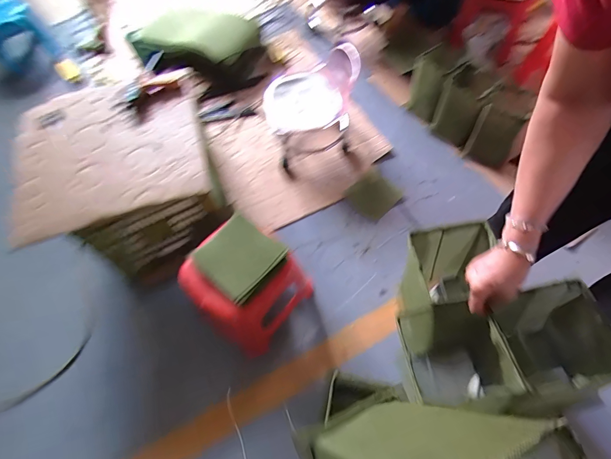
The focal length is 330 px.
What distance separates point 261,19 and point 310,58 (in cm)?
45.8

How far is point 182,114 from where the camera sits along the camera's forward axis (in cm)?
107.8

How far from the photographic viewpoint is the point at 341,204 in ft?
4.206

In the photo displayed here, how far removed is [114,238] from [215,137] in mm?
655

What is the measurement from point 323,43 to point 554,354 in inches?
66.53

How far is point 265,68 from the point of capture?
163.1 centimetres

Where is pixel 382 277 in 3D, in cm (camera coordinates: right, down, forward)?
(26.0, 16.1, 113.1)

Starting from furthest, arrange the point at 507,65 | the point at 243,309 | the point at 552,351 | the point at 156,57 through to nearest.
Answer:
the point at 507,65 > the point at 156,57 > the point at 243,309 > the point at 552,351

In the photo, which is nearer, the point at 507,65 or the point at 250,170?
the point at 250,170

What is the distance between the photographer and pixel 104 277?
42.24 inches

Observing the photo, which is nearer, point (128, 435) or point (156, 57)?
point (128, 435)

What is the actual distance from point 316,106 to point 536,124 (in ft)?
3.041

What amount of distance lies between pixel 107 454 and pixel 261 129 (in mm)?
1285

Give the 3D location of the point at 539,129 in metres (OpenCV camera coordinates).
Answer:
(0.288, -0.123, 0.411)

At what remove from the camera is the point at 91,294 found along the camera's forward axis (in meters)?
1.051

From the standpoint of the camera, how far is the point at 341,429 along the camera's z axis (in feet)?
1.363

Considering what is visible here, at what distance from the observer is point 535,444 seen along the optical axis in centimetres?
25.4

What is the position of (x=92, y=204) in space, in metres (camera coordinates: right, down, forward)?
(-0.586, -0.069, 0.919)

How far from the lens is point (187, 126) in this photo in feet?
3.447

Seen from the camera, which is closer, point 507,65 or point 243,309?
point 243,309

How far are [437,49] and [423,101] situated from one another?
0.193 metres

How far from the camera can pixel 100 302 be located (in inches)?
41.66

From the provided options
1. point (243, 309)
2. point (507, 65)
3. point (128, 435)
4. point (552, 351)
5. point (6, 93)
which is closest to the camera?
point (552, 351)
